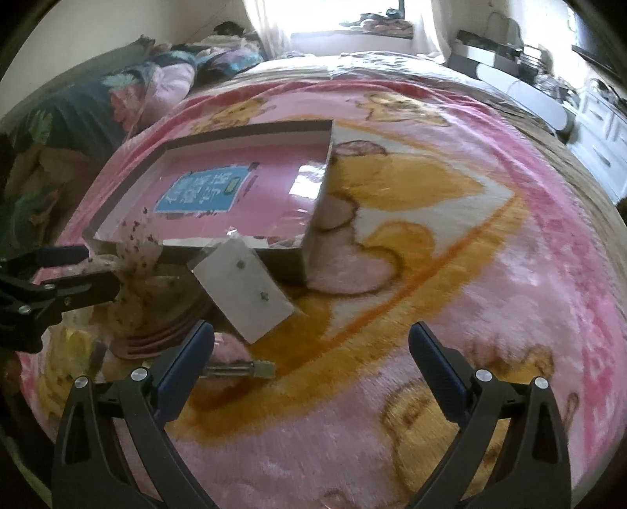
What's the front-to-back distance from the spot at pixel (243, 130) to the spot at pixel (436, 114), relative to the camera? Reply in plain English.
The spot at pixel (436, 114) is farther by 64 mm.
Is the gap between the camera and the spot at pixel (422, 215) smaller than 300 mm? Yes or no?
yes
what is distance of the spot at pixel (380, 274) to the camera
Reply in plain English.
179 mm from the camera.
